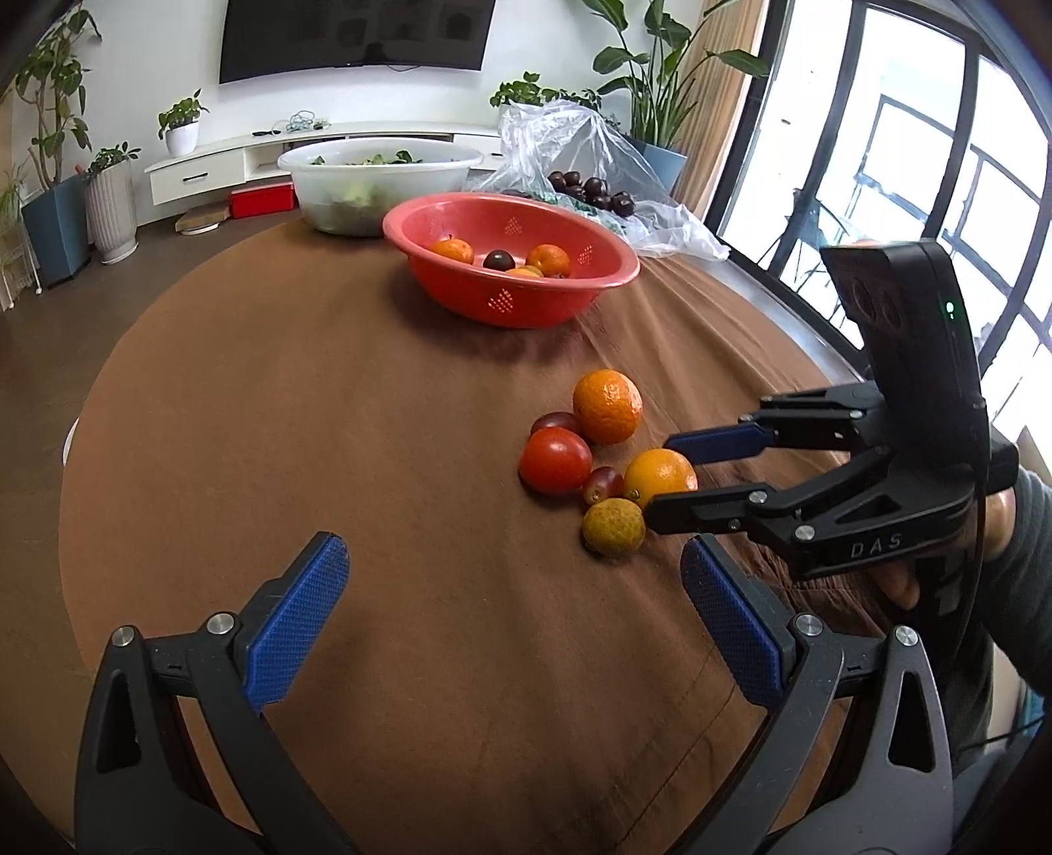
How wide does the small oval red tomato @ column 557, row 458 measure (cm)? Answer in a sentence. -> The width across the small oval red tomato @ column 557, row 458 works out to 3.0 cm.
Which is the more distant of the smooth orange @ column 608, row 402 and the white tub @ column 341, row 200? Answer in a sentence. -> Measured from the camera, the farther of the smooth orange @ column 608, row 402 and the white tub @ column 341, row 200 is the white tub.
I'm wondering whether the smooth orange @ column 608, row 402 is less wide than 8.5 cm. -> Yes.
What's the distance from my viewpoint to the small oval red tomato @ column 557, row 458 (cm)? Answer in a sentence. -> Looking through the camera, the small oval red tomato @ column 557, row 458 is about 17.4 cm away.
How far off is the red bowl @ column 491, row 221 from whoever took this picture (cm)? Answer in a sentence. -> The z-distance from the camera to the red bowl @ column 491, row 221 is 35.0 cm.
